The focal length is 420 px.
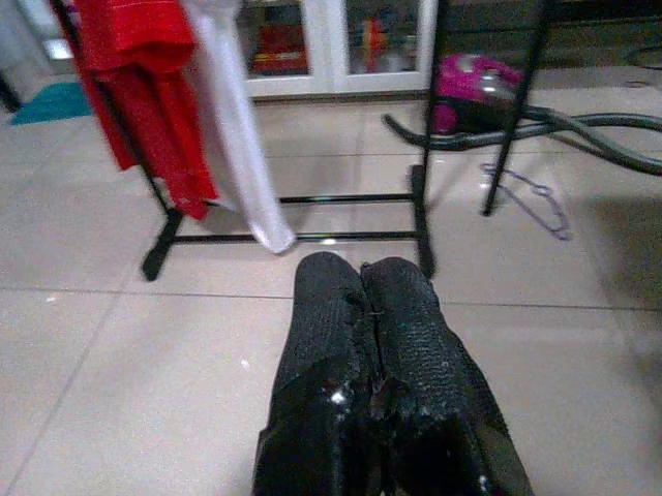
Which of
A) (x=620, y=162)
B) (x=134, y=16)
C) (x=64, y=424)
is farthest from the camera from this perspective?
(x=620, y=162)

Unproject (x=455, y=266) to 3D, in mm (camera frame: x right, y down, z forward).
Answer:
(272, 52, 916)

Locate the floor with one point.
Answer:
(133, 340)

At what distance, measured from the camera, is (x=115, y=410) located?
77.5 centimetres

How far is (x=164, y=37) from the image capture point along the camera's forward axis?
58.9 cm

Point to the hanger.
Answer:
(534, 194)

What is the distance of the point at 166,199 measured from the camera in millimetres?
1114

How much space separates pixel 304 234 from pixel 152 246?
0.391 m

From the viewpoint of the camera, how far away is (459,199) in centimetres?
106.5

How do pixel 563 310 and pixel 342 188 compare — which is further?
pixel 342 188

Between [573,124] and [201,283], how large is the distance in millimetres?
1079

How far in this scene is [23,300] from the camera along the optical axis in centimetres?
98.0

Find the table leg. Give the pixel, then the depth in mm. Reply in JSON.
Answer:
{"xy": [519, 106], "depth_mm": 802}

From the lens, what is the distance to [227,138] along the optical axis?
2.617 ft

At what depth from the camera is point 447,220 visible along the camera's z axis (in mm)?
1018

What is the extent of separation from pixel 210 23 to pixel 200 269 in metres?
0.542

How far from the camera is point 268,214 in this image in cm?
89.9

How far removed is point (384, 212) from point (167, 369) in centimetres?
60.7

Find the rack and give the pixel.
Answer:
(295,199)

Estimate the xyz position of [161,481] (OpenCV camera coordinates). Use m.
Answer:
(-0.276, 0.391, 0.684)

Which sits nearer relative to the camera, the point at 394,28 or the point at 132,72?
the point at 132,72
